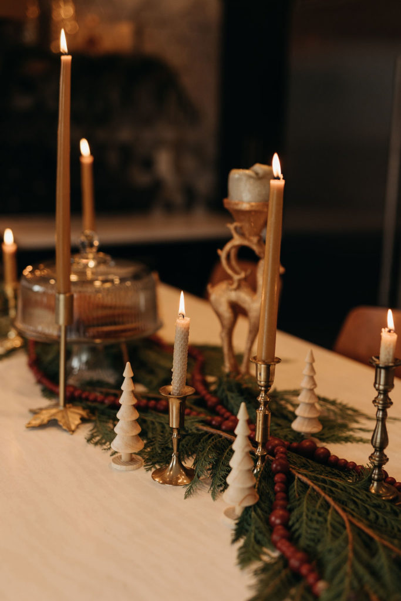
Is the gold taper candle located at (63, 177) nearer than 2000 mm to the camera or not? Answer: Yes.
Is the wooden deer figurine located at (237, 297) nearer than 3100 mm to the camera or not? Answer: Yes.
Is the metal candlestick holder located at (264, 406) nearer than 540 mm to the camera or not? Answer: No.
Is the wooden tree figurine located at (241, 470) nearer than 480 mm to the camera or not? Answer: No.
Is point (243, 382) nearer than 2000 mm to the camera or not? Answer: Yes.
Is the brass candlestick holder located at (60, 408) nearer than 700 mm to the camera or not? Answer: No.
